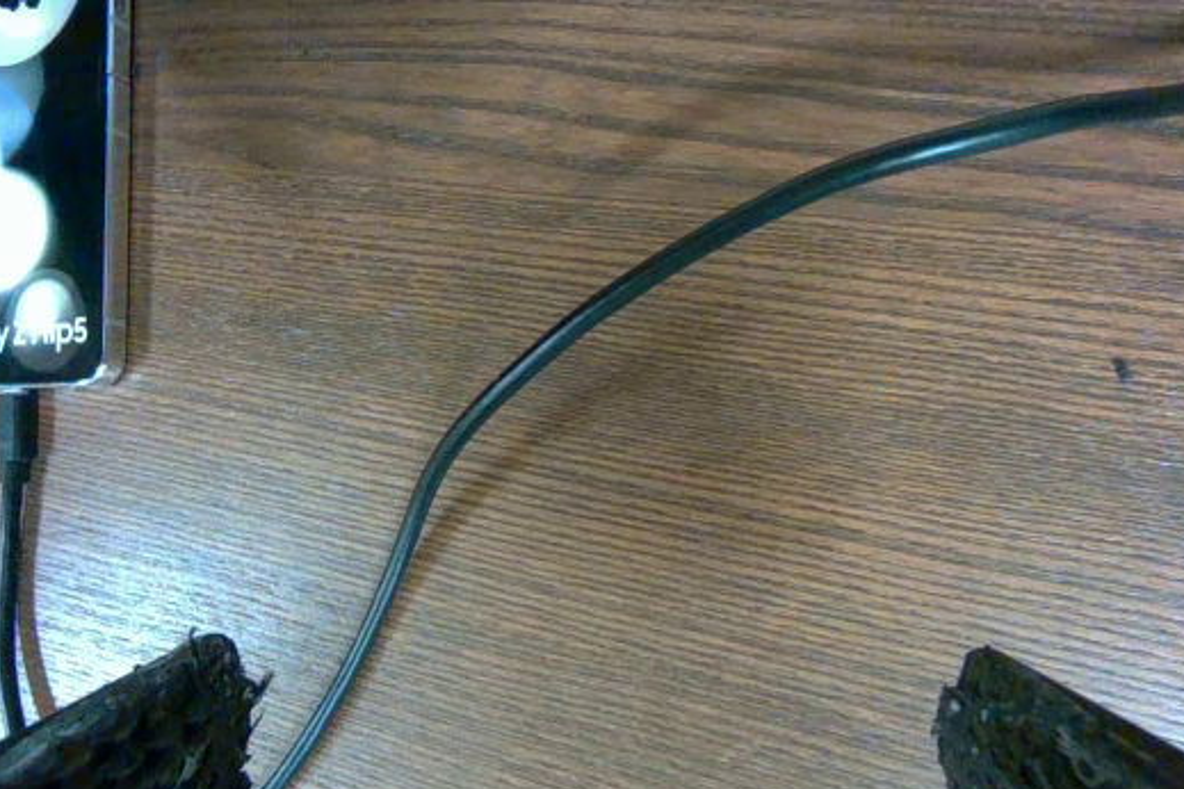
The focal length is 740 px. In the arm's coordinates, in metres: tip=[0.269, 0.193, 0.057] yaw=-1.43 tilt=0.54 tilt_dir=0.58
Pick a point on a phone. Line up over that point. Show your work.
Phone: pixel (21, 117)
Where the gripper would land: (682, 588)
Error right in the image ≈ -0.180 m
Error up in the image ≈ 0.119 m
Image right, in the arm's axes = (cos(yaw), sin(yaw)) = (cos(-1.43), sin(-1.43)) = (0.140, -0.990)
Image up, in the arm's axes = (-sin(yaw), cos(yaw)) = (0.990, 0.140)
Move = error right · image right + error up · image up = -0.180 · (0.140, -0.990) + 0.119 · (0.990, 0.140) = (0.093, 0.195) m
Goal = tip + move = (0.269, 0.193) + (0.093, 0.195) = (0.362, 0.388) m
Length of the move = √(0.093² + 0.195²) = 0.216 m
Already lined up (within 0.02 m)? 0.216 ≥ 0.02, so no
